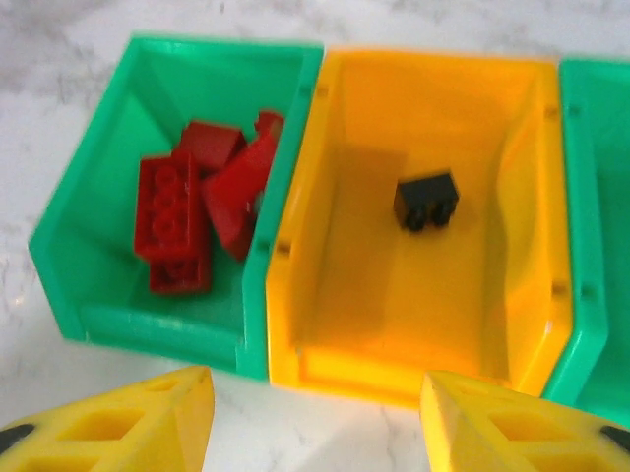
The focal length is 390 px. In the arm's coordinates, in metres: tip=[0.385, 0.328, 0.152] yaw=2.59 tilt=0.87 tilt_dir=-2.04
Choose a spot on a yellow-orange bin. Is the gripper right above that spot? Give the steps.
Yellow-orange bin: at (364, 295)
Spot straight below the gripper: (343, 405)
Offset right in the picture ~ 0.014 m
Offset up in the picture ~ 0.061 m
Picture right, in the arm's axes = (cos(yaw), sin(yaw)) = (cos(2.59), sin(2.59)) = (-0.852, 0.524)
Picture up, in the arm's axes = (-sin(yaw), cos(yaw)) = (-0.524, -0.852)
Move = offset right * picture right + offset up * picture up = 0.014 * (-0.852, 0.524) + 0.061 * (-0.524, -0.852) = (-0.044, -0.045) m
Target = tip + move = (0.385, 0.328) + (-0.044, -0.045) = (0.341, 0.283) m
Length of the move = sqrt((-0.044)**2 + (-0.045)**2) = 0.063 m
Lined up (within 0.02 m)? 0.063 >= 0.02, so no
